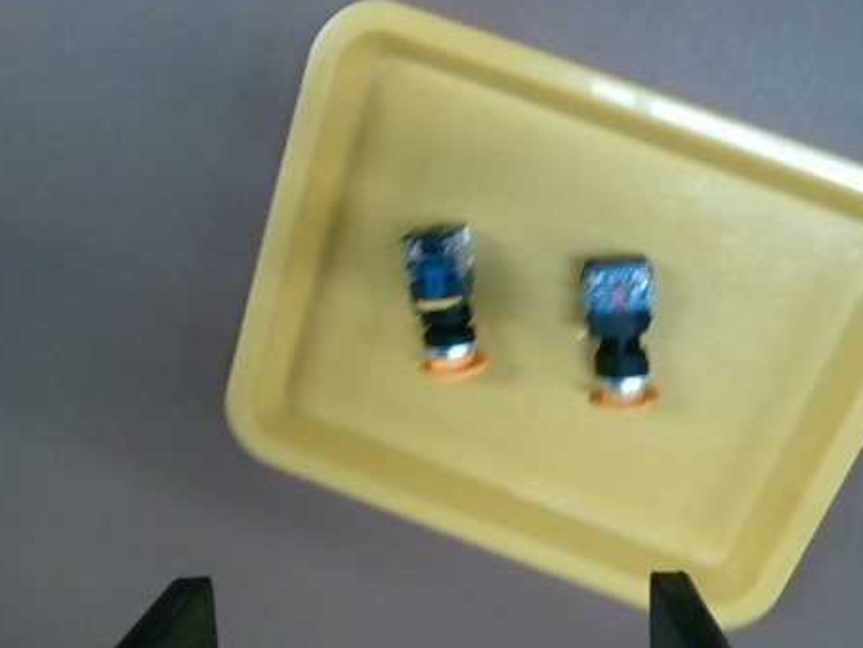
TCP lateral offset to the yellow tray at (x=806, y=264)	right 0.182 m
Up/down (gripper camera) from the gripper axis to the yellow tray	up
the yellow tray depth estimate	0.384 m
